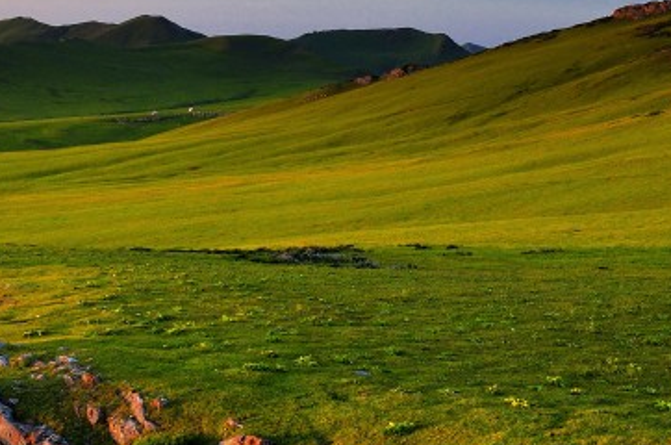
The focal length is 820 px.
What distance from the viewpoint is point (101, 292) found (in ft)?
135

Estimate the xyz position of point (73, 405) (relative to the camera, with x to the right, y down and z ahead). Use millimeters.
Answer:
(-8159, 5624, 26079)

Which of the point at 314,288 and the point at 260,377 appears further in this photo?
the point at 314,288

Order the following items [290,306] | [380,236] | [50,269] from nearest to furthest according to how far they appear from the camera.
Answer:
1. [290,306]
2. [50,269]
3. [380,236]

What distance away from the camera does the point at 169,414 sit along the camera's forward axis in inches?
978

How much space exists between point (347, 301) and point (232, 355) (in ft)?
36.1

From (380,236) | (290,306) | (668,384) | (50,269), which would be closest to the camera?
(668,384)

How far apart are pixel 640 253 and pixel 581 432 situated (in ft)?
114

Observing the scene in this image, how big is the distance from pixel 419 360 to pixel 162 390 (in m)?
8.82

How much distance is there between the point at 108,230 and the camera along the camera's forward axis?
3143 inches

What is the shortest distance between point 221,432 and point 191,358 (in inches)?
231

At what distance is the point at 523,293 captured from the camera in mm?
41483

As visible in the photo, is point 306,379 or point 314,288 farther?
point 314,288

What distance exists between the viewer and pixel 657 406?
914 inches

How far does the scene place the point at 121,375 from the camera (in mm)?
27284

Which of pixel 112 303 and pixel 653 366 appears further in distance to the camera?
pixel 112 303

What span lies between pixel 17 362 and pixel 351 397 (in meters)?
12.4

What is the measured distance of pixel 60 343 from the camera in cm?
3120

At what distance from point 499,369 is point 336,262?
84.5 feet

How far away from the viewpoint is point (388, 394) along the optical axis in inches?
980

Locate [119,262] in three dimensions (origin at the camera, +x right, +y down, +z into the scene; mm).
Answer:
(-13450, 2424, 51395)

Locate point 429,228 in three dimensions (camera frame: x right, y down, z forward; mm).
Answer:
(7860, 468, 69681)

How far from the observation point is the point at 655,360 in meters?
28.9
